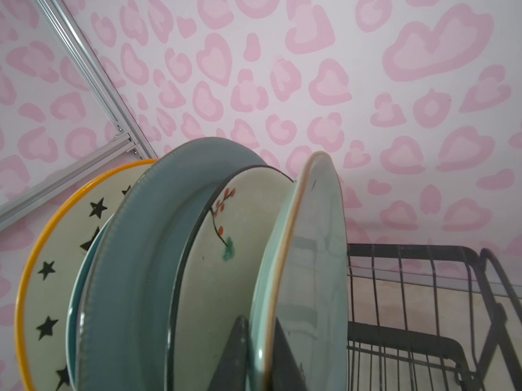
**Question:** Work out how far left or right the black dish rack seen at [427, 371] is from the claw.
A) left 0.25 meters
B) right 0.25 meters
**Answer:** B)

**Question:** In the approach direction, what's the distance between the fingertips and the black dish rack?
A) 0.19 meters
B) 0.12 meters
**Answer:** B)

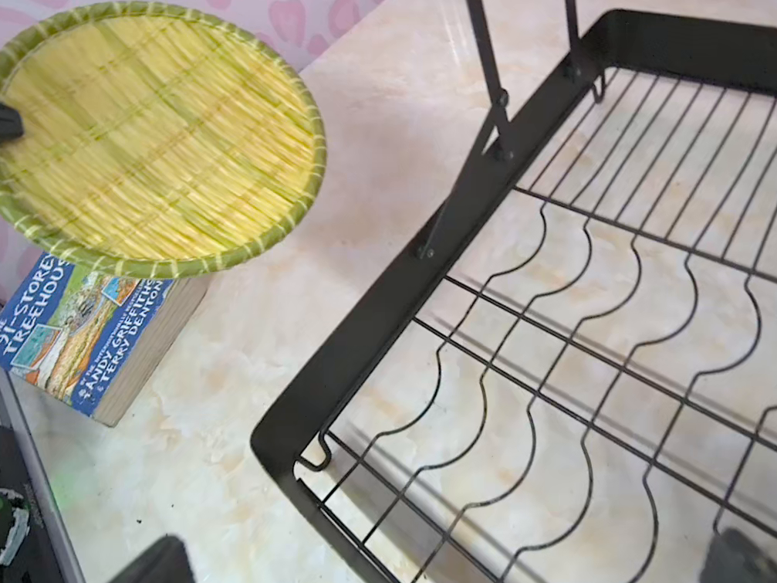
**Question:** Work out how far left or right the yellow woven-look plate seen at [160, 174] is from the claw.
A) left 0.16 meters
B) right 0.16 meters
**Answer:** A)

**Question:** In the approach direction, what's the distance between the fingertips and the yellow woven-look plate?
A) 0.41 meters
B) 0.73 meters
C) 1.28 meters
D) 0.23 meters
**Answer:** D)

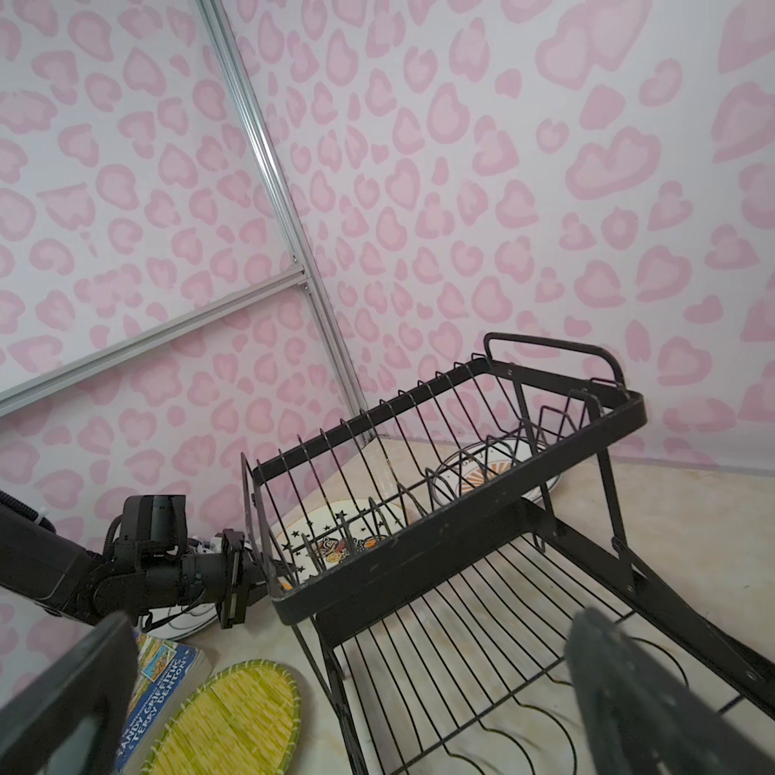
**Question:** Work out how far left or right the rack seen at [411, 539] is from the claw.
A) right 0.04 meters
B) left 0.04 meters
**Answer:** A)

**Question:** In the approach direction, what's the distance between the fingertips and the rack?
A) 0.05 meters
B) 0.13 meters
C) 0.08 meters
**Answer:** B)

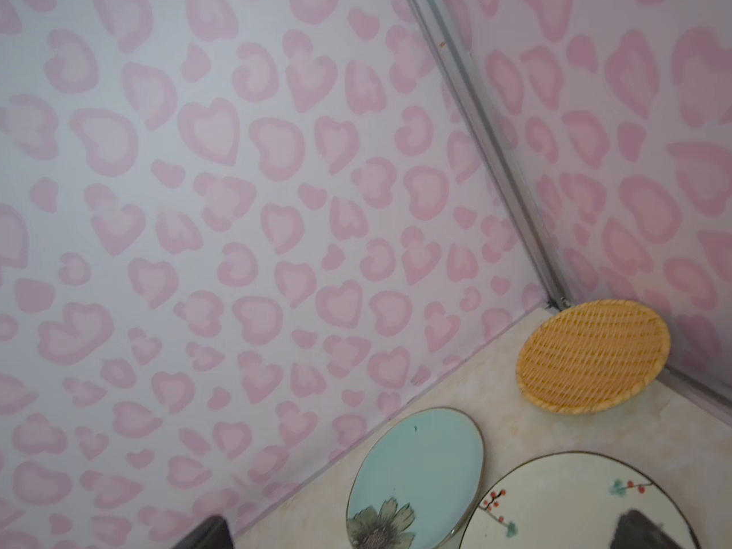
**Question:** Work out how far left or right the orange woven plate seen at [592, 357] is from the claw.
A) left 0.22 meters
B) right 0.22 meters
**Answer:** B)

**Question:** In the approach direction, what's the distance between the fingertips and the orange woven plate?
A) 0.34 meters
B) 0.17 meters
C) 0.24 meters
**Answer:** A)

